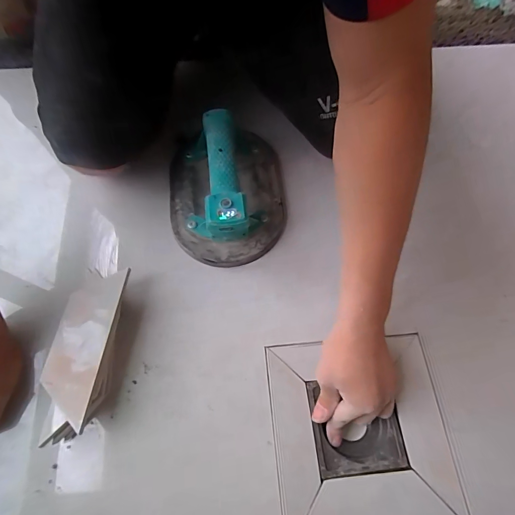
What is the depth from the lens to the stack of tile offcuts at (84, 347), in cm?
38.9
